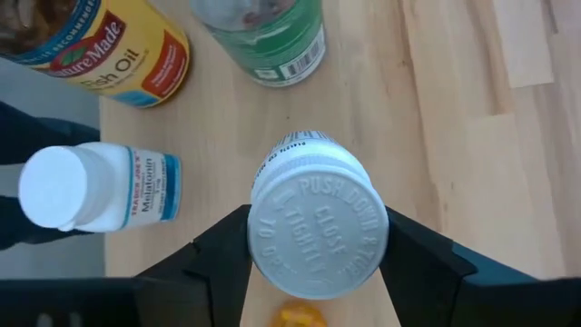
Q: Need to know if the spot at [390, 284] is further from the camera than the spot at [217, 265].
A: Yes
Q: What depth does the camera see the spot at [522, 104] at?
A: Roughly 30.8 centimeters
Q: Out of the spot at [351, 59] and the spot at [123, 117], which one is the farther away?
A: The spot at [351, 59]
